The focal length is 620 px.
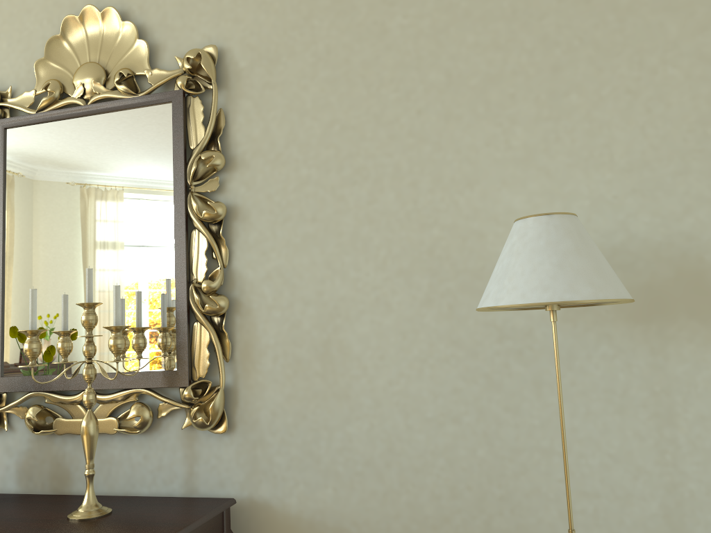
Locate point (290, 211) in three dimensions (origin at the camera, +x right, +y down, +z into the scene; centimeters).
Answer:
(-22, -19, 210)

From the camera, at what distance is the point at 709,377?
5.68ft

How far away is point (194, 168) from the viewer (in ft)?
6.99

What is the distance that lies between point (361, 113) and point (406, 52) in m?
0.25

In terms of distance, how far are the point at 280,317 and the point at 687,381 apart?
1245 mm

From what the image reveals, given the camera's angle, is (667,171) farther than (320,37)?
No

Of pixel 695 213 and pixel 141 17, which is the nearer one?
pixel 695 213

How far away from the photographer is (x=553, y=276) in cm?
141

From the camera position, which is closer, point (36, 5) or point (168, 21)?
point (168, 21)

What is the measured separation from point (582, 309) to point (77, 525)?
1.60 m

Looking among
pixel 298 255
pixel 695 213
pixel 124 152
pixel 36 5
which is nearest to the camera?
pixel 695 213

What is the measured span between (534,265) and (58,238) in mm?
1729

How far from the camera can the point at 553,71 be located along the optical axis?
192 cm

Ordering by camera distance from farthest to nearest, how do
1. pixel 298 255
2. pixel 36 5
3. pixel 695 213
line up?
pixel 36 5 > pixel 298 255 > pixel 695 213

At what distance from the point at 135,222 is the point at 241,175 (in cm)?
42

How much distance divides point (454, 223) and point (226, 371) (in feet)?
3.00

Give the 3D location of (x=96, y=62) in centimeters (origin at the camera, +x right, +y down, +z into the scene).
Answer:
(-98, -77, 232)

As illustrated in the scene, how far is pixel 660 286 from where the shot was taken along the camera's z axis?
5.85 feet

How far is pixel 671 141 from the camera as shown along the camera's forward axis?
1.81 m

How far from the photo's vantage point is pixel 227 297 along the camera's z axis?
2132 millimetres

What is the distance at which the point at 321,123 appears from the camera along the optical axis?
2.10 metres

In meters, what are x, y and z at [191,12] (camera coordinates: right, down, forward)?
(-0.60, -0.94, 2.28)

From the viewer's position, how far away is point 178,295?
2.12 m
